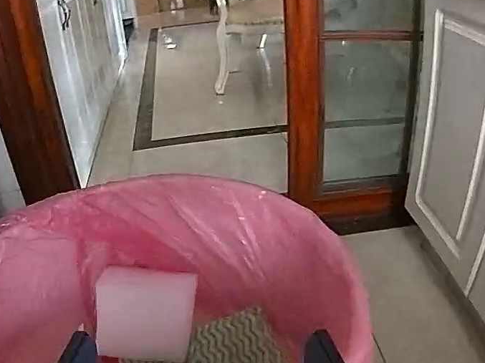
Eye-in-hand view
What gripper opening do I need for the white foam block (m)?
~0.066 m.
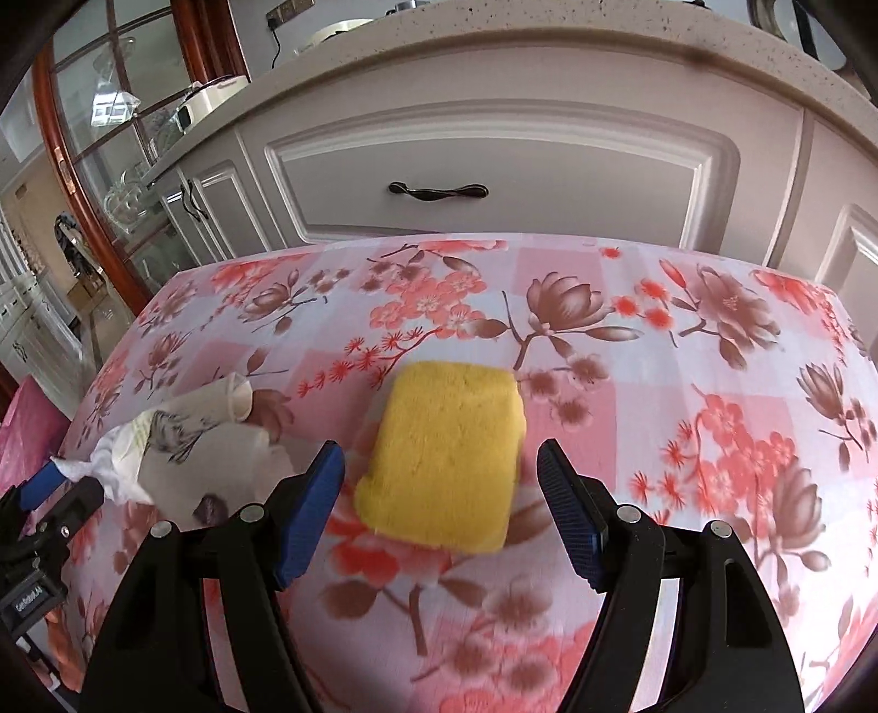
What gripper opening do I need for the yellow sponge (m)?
~0.047 m.
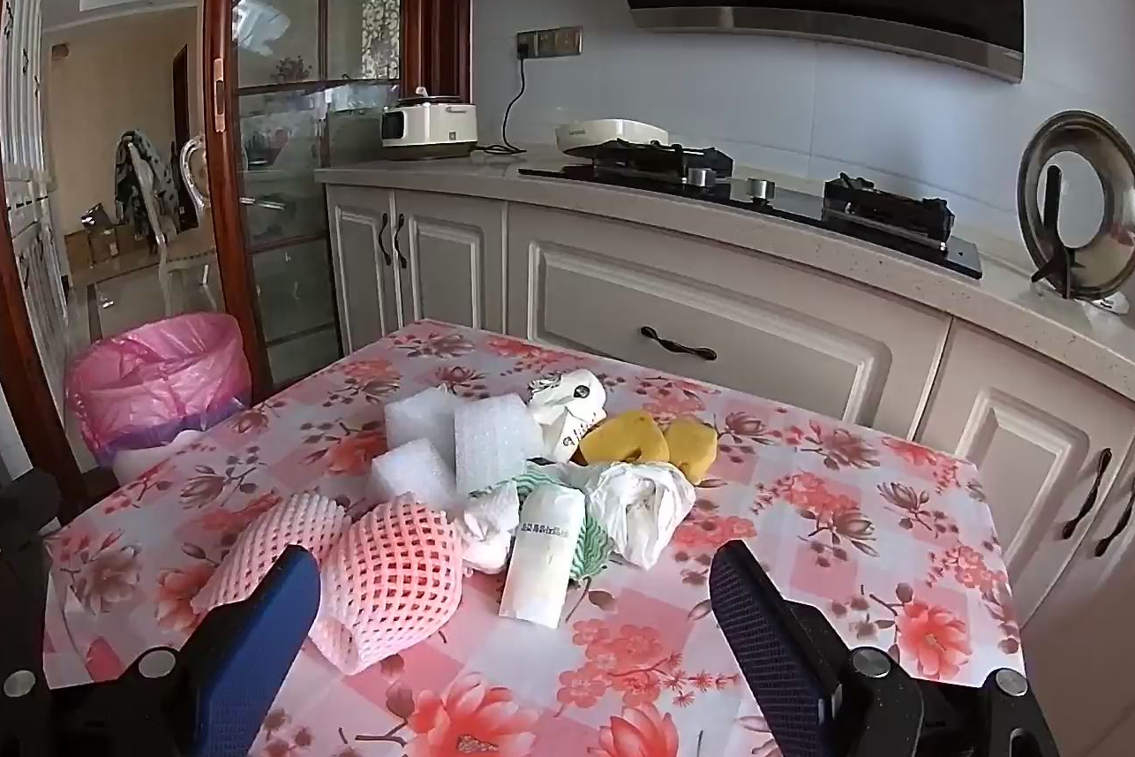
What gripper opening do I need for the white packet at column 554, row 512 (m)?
~0.039 m.
